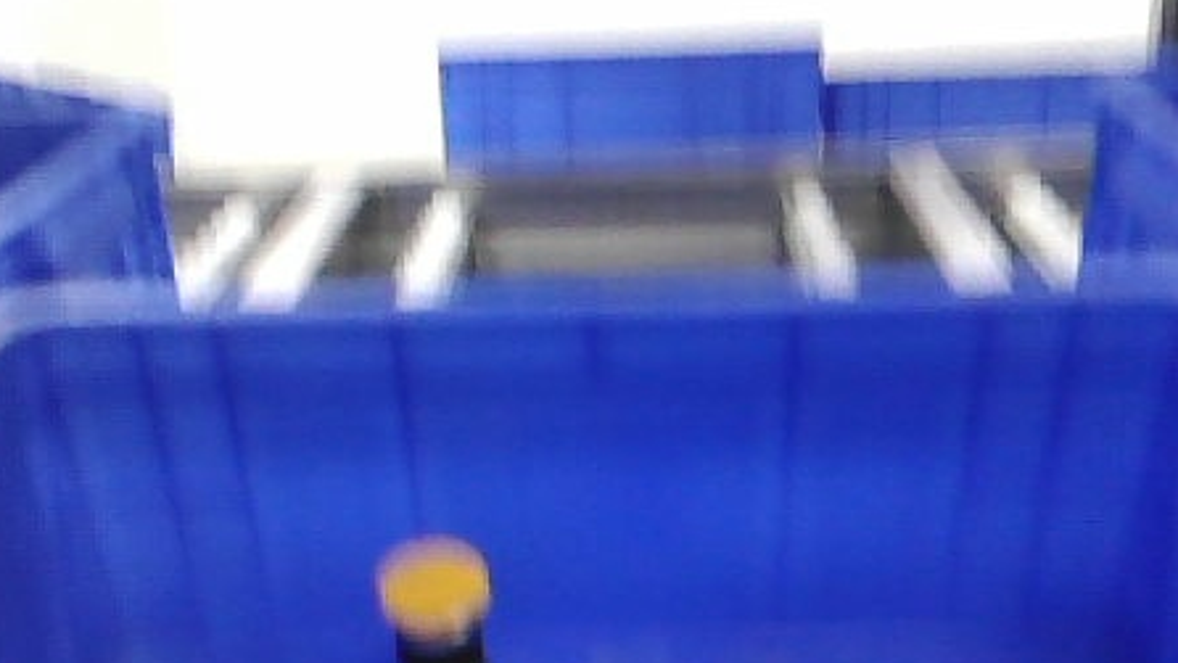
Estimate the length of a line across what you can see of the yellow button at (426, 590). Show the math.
Real span: about 3.8 cm
Opposite edges: (379, 590), (489, 590)
Span in pixels = 489 - 379 = 110 px
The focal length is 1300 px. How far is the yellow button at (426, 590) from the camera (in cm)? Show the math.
Distance from the camera = focal length * real span / span in pixels = 1300 * 3.8 / 110 = 44.9 cm
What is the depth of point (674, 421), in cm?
47.0
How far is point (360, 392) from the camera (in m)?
0.470
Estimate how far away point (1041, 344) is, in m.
0.451
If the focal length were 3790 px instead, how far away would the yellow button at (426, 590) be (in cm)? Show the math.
Distance from the camera = focal length * real span / span in pixels = 3790 * 3.8 / 110 = 130.9 cm
